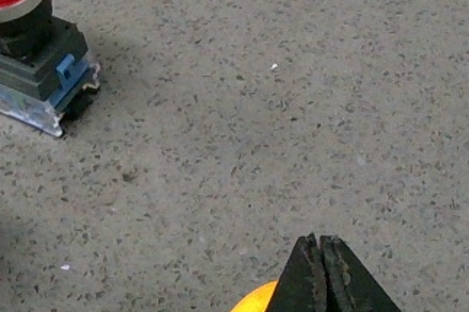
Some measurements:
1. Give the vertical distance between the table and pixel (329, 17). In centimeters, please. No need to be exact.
0
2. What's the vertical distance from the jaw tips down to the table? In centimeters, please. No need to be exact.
10
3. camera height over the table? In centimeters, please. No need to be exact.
20
